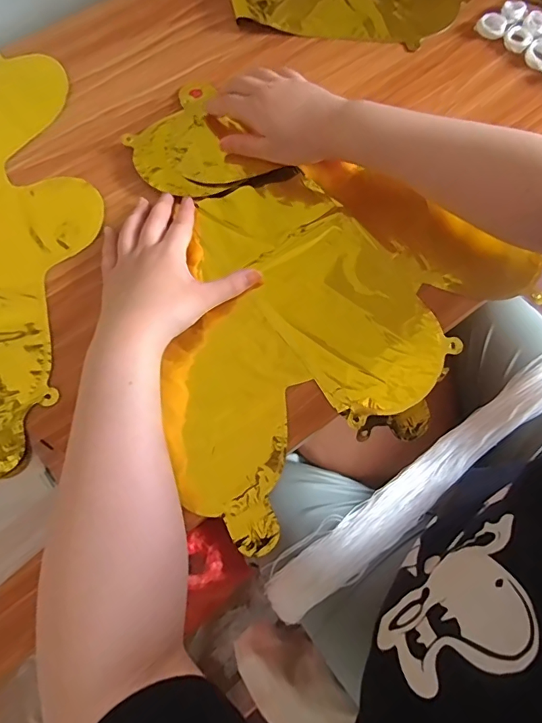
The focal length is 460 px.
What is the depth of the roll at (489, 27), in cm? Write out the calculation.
Edge pixels: (478, 19), (505, 32)
Real span: about 3.4 cm
Apparent span = sqrt((505 - 478)^2 + (32 - 19)^2) = 30 px
Distance = focal length * real span / apparent span = 460 * 3.4 / 30 = 52.1 cm
